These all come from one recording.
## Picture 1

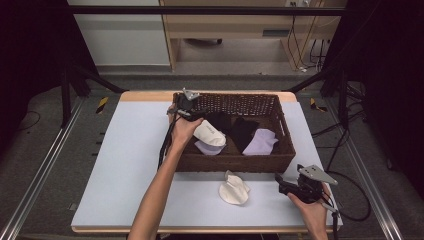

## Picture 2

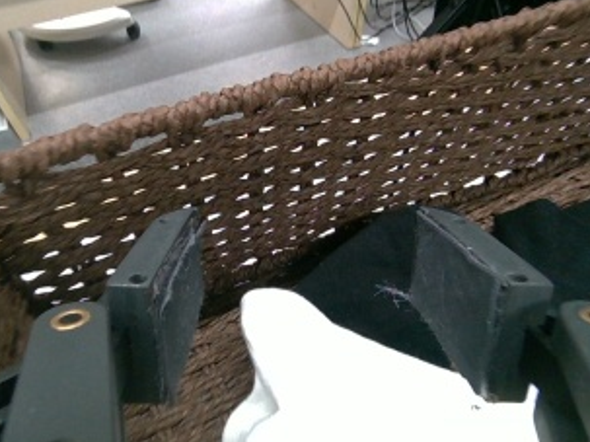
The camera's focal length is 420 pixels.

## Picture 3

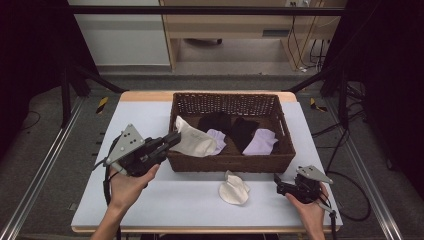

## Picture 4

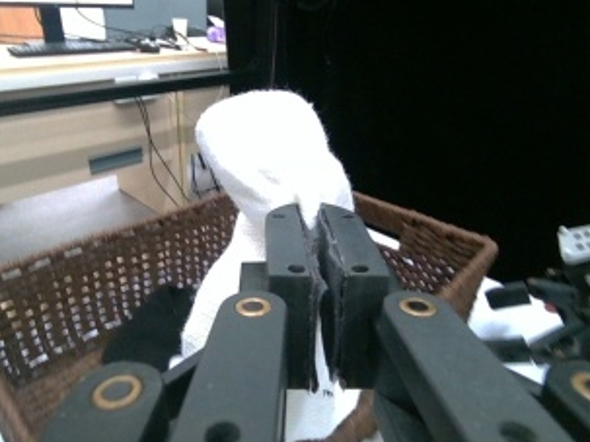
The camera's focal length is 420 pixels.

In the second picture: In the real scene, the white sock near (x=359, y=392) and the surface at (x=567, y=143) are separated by 9 inches, point to point.
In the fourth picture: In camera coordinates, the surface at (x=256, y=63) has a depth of 58 inches.
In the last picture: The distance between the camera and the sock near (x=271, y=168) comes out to 5 inches.
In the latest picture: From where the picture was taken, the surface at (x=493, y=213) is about 48 inches away.
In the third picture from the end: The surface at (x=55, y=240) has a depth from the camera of 6 inches.
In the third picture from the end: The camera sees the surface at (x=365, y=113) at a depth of 7 inches.
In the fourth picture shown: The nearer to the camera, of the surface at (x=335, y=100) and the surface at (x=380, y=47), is the surface at (x=380, y=47).
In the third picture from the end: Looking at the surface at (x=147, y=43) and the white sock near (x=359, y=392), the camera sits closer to the white sock near (x=359, y=392).
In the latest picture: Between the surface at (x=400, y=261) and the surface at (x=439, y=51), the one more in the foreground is the surface at (x=400, y=261).
